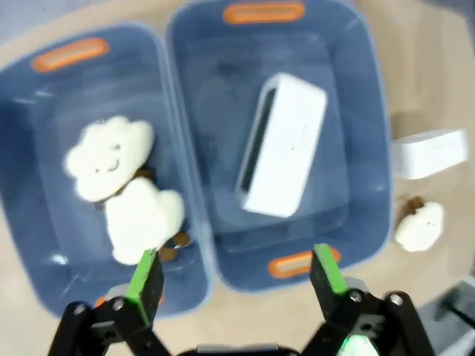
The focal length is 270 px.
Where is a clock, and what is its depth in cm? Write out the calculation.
Position in the image: (286, 151)
Endpoints: (263, 215), (300, 79)
Apparent size = √((300 − 263)² + (215 − 79)²) = 141 px
Actual size ≈ 13.5 cm
Distance from the camera = focal length × actual size / apparent size = 270 × 13.5 / 141 = 25.9 cm
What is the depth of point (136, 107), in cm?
28.8
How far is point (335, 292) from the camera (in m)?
0.099
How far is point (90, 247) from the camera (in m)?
0.303
